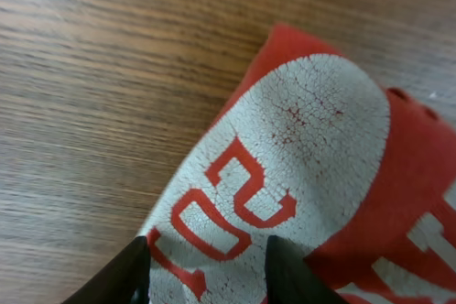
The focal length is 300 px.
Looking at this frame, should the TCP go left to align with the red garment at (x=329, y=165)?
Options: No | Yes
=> No
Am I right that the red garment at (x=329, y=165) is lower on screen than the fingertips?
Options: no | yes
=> no
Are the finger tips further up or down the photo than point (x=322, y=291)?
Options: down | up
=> up
